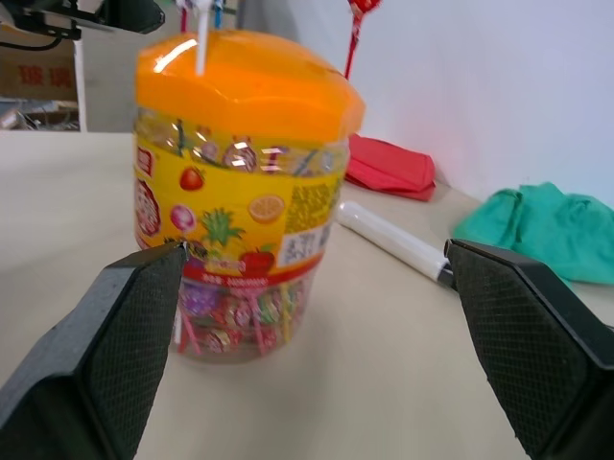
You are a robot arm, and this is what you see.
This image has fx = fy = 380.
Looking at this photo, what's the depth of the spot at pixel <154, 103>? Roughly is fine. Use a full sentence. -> Looking through the camera, the spot at pixel <154, 103> is about 7 inches away.
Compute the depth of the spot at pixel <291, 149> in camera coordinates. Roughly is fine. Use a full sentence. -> The camera's distance to the spot at pixel <291, 149> comes out to 8 inches.
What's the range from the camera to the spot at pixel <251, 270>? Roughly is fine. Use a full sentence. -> The spot at pixel <251, 270> lies at roughly 9 inches from the camera.
